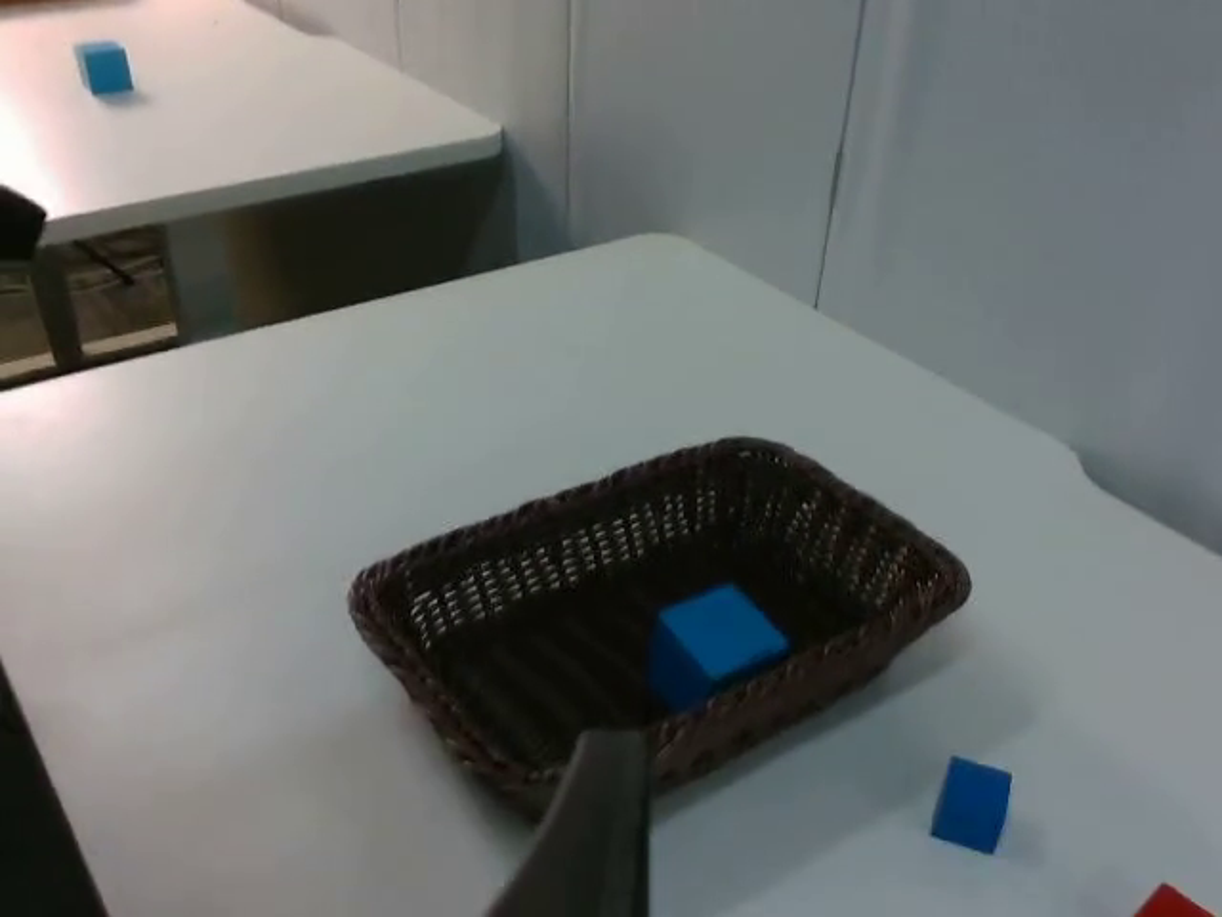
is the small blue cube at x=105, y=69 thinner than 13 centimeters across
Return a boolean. true
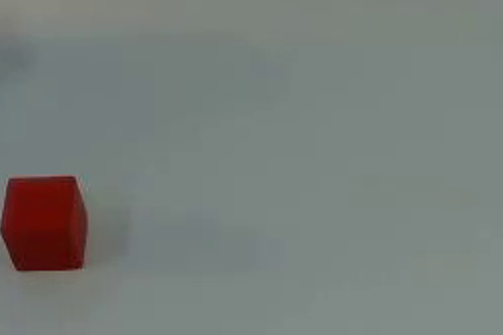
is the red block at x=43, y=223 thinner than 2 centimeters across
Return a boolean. false
